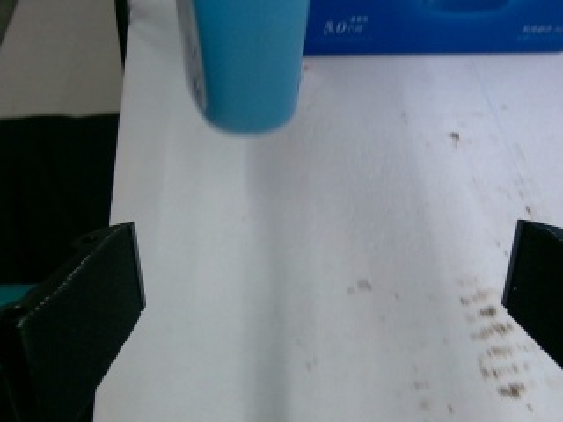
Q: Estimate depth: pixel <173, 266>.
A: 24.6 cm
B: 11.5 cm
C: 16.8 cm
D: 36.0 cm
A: A
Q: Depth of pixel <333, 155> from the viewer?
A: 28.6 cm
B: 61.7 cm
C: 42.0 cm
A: A
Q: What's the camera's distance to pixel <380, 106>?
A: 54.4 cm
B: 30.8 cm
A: B
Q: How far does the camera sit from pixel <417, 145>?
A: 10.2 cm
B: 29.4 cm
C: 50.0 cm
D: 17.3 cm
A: B
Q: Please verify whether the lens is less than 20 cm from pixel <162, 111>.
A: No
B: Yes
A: A
